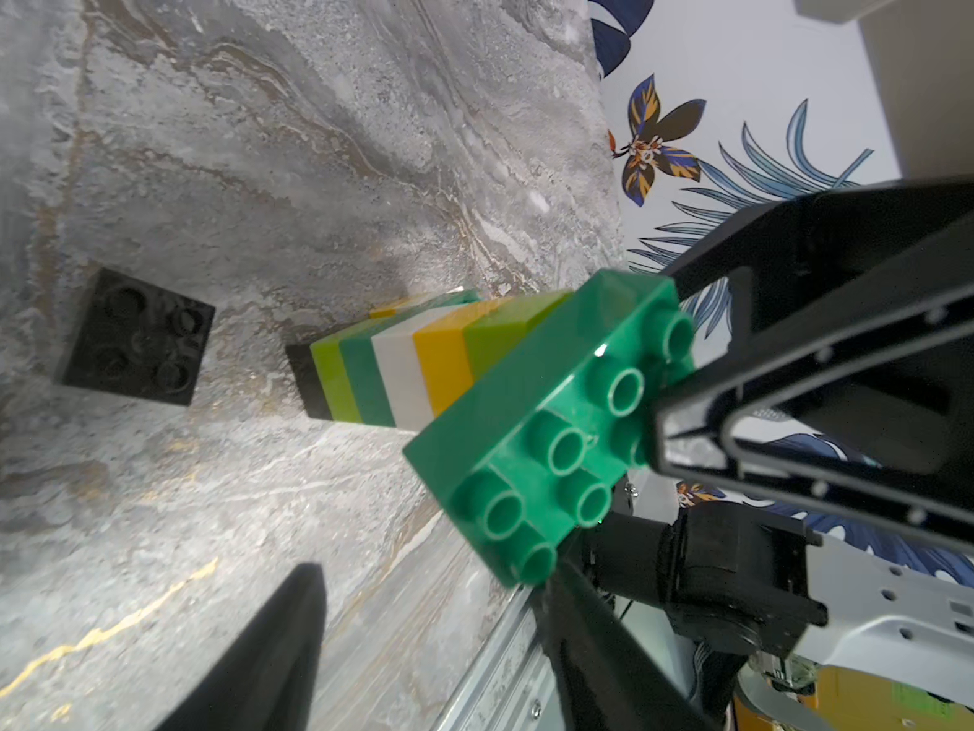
<question>Measuring horizontal pixel position from the image's left edge, is the loose black lego brick at [133, 337] farther from that edge than the long dark green brick at [552, 424]?</question>
<answer>no</answer>
<question>Which statement about distance from the camera is false: the long dark green brick at [552, 424] is nearer or the loose black lego brick at [133, 337] is nearer?</question>
<answer>the loose black lego brick is nearer</answer>
<question>If you pull the loose black lego brick at [133, 337] toward the centre of the photo, on which side of it are you, left or right?</question>
<answer>right</answer>
<question>If the long dark green brick at [552, 424] were moved to exactly where the loose black lego brick at [133, 337] is, would it look bigger in the photo?</question>
<answer>no</answer>
